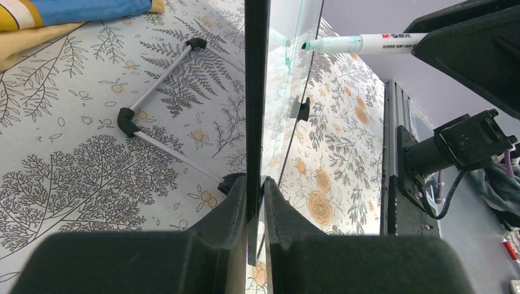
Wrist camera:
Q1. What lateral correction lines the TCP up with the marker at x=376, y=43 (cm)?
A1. Right by 6.2 cm

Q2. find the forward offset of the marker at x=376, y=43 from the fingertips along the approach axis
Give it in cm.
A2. Approx. 4.9 cm

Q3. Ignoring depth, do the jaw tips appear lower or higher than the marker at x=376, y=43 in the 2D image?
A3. Lower

